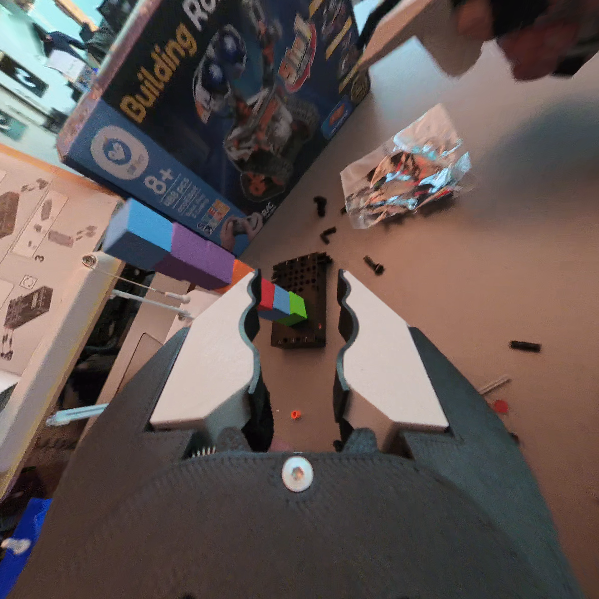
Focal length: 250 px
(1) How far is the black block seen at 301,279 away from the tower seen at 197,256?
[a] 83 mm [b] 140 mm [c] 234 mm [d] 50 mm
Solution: [b] 140 mm
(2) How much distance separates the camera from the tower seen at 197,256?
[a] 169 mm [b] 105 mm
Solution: [a] 169 mm
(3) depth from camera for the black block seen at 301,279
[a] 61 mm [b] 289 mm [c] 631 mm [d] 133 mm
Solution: [b] 289 mm
